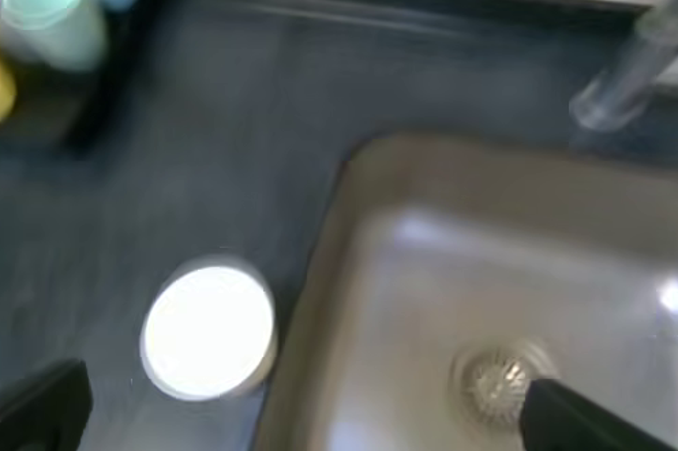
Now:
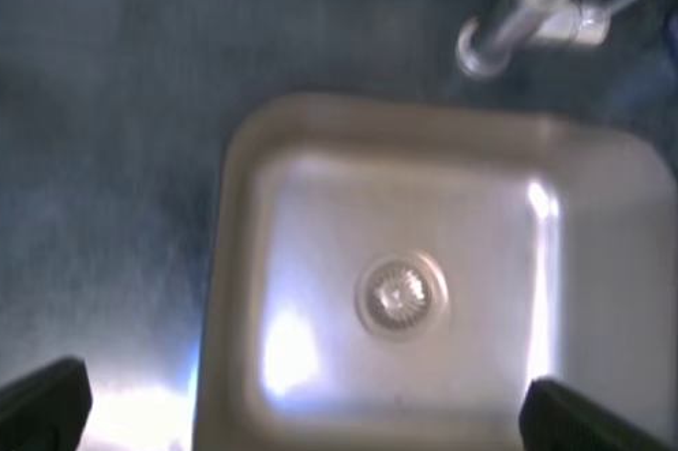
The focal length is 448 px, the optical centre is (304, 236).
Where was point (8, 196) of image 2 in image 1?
[149, 174]
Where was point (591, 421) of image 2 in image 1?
on the gripper
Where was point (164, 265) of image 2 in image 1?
[264, 252]
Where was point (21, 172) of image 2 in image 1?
[165, 157]
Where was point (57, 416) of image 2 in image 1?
on the gripper
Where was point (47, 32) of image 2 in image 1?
[217, 62]
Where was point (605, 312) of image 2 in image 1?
out of view
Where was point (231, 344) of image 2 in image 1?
[312, 344]
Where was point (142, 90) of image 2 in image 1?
[281, 109]
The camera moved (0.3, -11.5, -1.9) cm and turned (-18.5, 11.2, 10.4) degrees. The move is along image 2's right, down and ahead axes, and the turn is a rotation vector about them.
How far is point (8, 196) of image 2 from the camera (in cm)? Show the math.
Same point in image 1: (149, 174)
Lens distortion: small
Without the rotation = (149, 174) rotated by (18.5, -11.2, -10.4) degrees = (-6, 45)
Shift in y = 45 - 196 = -151 px
Pixels from centre = 45 - 236 = -191 px
Depth = (focal length * move down - pixels from centre * move ahead) / shift = (448 * (-11.5) - (-191) * (-1.9)) / (-151) = (-5152 - 362.9) / (-151) = -5514.9 / (-151) = 36.5 cm
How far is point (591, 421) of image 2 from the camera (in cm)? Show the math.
Same point in image 1: it moves with the camera, so can't triangulate
Depth ~ 7.5 cm
